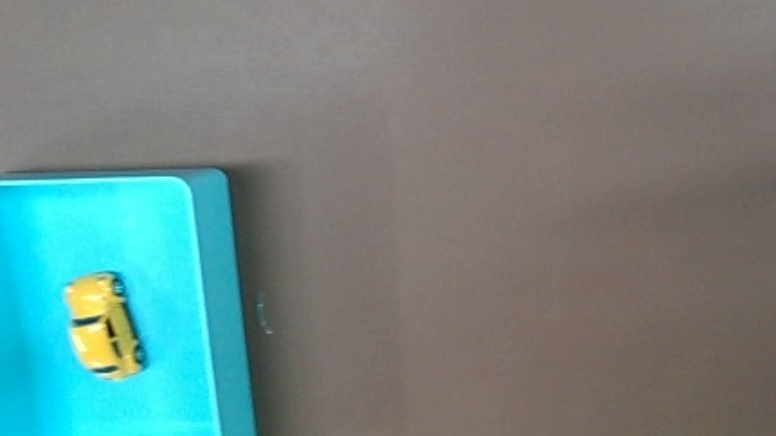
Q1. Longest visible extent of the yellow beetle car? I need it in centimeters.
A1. 10.2

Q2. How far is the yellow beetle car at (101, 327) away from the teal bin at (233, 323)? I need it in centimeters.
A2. 12.4

